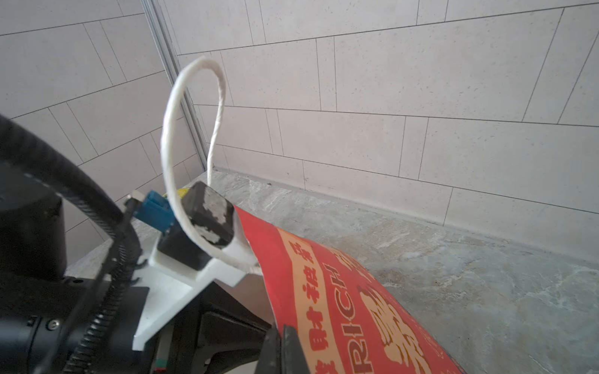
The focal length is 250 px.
In three-dimensional space, how far apart are point (322, 208) and point (164, 7)?
(1) 64.9 cm (2) 112.5 cm
1

Could you estimate how much farther point (164, 7) is from the camera than point (450, 200)?
(1) 14.7 cm (2) 24.0 cm (3) 9.0 cm
1

Point (395, 140) — depth?
(1) 10.9 cm (2) 111.6 cm (3) 23.7 cm (4) 51.4 cm
4

Give me the depth of point (322, 208).
(1) 104.6 cm (2) 61.5 cm
2

Check which of point (2, 262) and point (455, 299) is farther from the camera.
(1) point (455, 299) (2) point (2, 262)
1

how far apart point (395, 140) and point (450, 200)
(1) 33.4 cm (2) 3.3 cm (3) 15.5 cm (4) 7.2 cm
3

Any idea how far point (455, 299) is from point (149, 138)?
(1) 83.4 cm (2) 240.9 cm (3) 141.7 cm
1

Camera distance of point (149, 138)?
(1) 8.6 cm (2) 17.7 cm (3) 36.3 cm (4) 74.4 cm
4

